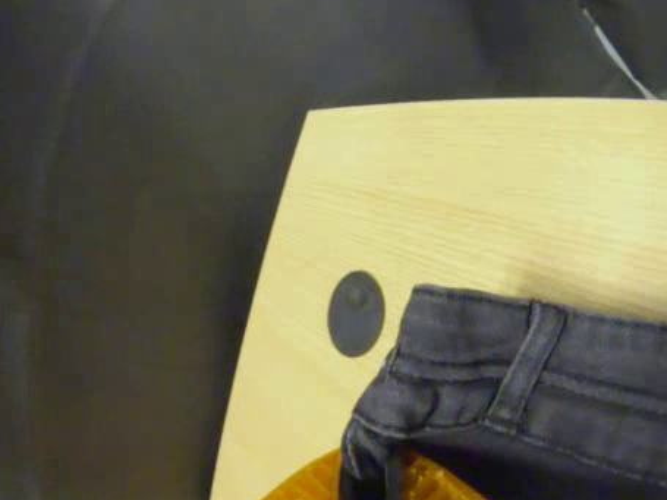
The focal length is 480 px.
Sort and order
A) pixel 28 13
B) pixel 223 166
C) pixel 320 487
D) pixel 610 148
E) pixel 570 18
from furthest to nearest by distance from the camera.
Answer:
pixel 570 18, pixel 223 166, pixel 28 13, pixel 610 148, pixel 320 487

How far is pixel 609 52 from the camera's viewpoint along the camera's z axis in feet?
2.007

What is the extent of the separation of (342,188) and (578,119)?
0.601ft

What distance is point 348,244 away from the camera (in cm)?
32.1

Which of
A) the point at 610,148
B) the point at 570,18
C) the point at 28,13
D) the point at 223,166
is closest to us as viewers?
the point at 610,148

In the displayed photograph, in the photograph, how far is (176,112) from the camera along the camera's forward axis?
0.359 m

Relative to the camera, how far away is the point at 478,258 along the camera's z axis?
0.743ft

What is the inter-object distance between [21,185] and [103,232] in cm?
8.2

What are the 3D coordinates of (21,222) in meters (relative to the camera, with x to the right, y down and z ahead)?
(-0.238, -0.025, 0.306)

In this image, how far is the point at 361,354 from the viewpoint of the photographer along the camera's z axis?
0.289 metres

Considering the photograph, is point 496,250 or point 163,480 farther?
point 163,480

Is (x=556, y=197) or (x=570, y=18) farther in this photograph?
(x=570, y=18)

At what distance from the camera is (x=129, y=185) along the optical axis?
35.4 centimetres

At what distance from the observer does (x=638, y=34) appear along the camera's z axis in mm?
546

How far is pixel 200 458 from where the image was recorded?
18.03 inches

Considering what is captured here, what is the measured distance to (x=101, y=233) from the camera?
35.0 centimetres

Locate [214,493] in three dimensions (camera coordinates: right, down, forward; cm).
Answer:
(-13.7, 30.6, 45.7)

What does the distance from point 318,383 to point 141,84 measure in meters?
0.293

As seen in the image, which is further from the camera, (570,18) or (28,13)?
(570,18)

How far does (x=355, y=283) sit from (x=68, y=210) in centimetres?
23.0

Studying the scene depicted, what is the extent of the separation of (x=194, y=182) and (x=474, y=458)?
32.7cm

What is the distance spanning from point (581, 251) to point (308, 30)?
322mm

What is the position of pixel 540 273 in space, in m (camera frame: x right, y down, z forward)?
(0.091, 0.012, 0.196)
